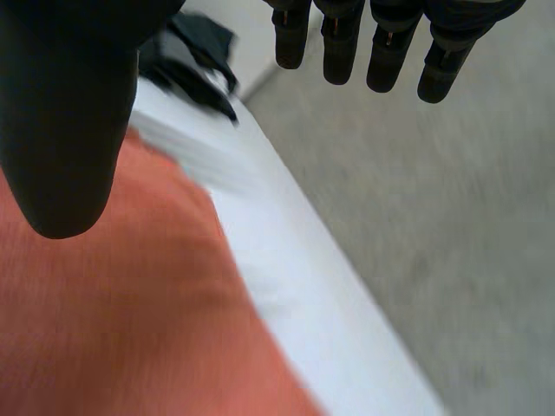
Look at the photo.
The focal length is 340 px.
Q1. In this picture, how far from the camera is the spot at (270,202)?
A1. Roughly 54.7 cm.

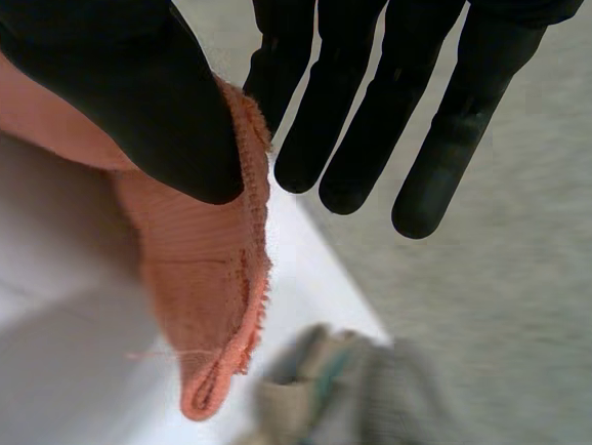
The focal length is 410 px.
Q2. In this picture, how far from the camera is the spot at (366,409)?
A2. Roughly 28.7 cm.

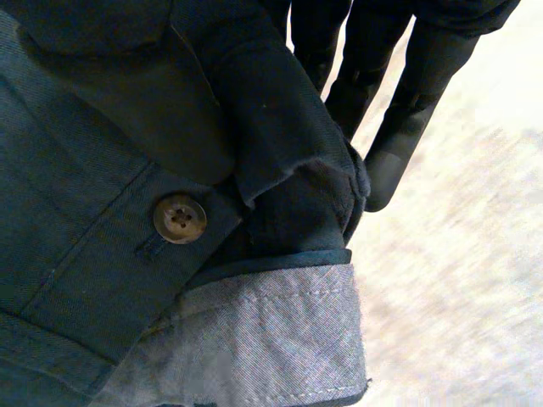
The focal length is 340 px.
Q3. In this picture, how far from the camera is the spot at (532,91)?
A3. Roughly 56.0 cm.

